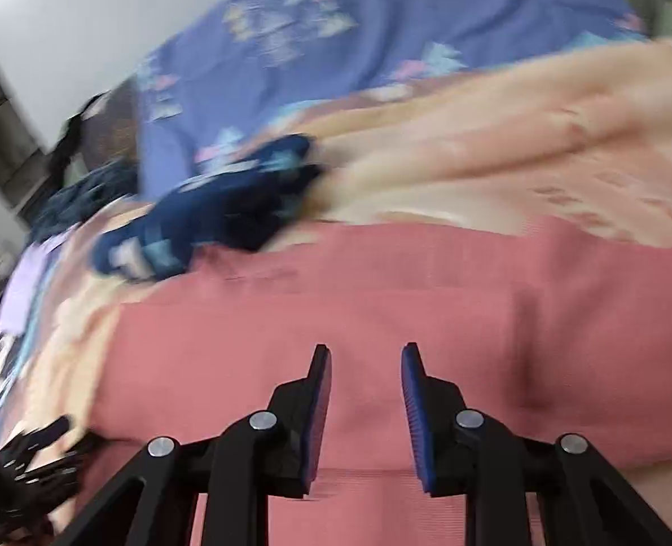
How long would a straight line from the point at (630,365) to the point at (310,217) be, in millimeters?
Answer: 328 mm.
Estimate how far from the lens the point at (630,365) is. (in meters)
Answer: 0.112 m.
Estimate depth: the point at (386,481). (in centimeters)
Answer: 13.9 cm.
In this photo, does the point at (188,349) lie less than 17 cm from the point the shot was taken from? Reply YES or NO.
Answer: NO.
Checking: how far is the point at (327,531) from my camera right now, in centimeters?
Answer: 13.4 cm.
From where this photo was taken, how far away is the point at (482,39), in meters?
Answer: 0.615 m.
